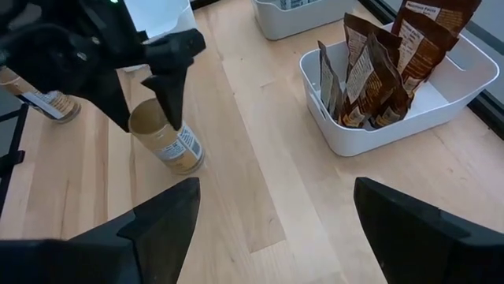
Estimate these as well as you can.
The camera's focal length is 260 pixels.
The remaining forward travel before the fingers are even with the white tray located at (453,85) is 24.6 cm.
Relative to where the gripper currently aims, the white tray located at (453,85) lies 25.6 cm right and 1.0 cm up.
